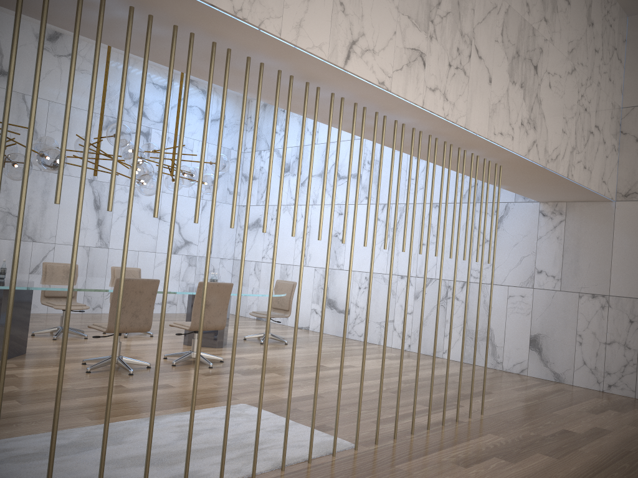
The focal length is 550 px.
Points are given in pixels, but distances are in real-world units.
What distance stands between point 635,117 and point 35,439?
756cm

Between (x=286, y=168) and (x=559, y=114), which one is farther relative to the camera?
(x=286, y=168)

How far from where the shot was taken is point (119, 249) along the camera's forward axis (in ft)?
35.3

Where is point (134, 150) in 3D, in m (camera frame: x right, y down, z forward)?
(-0.89, -0.43, 2.67)

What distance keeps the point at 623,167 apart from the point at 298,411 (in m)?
5.41

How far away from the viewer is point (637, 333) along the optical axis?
22.8 ft

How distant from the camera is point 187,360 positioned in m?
6.72

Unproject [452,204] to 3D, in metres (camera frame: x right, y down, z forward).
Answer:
(2.17, -0.56, 8.96)

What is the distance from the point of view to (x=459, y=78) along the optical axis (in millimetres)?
4315

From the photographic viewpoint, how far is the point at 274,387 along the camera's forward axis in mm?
5720

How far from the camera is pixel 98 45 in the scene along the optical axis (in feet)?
8.29

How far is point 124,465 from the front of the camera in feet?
10.7

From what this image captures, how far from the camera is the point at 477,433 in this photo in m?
4.70

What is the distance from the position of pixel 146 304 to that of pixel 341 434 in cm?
269

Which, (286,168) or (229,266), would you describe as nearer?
(286,168)

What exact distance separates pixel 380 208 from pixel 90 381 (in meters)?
6.05

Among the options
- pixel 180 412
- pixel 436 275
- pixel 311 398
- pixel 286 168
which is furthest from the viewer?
pixel 286 168

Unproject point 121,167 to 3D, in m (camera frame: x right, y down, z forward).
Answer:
(-3.84, -1.40, 10.73)

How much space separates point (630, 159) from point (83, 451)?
710 centimetres

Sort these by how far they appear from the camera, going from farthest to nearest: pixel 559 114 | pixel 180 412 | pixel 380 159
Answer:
pixel 559 114
pixel 180 412
pixel 380 159

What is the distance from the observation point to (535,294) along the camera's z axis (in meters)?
7.89

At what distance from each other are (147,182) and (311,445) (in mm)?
4370

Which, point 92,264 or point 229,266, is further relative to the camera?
point 229,266
